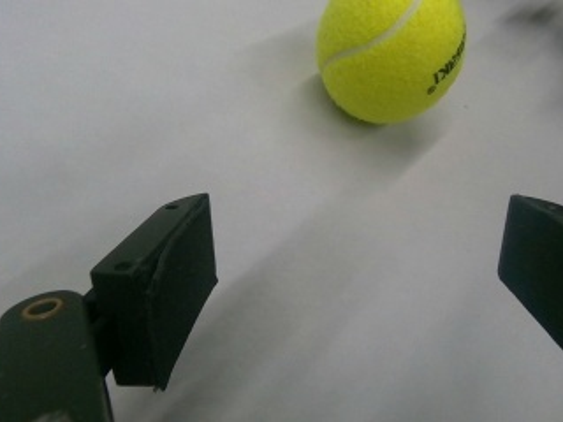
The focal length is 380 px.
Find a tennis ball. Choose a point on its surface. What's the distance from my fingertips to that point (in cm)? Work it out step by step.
Where the fingertips would meet: at (352, 217), depth ≈ 11.2 cm
Tennis ball: at (389, 41), depth ≈ 14.5 cm
Forward = object depth − fingertip depth = 14.5 − 11.2 = 3.3 cm
Right of the fingertips ≈ 1.7 cm
Down from the fingertips ≈ -6.7 cm
Straight-line distance = √(forward² + right² + down²) = √(3.3² + 1.7² + (-6.7)²) = 7.7 cm
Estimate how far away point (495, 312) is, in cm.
16.1
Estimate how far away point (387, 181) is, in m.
0.180
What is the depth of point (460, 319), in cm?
15.5
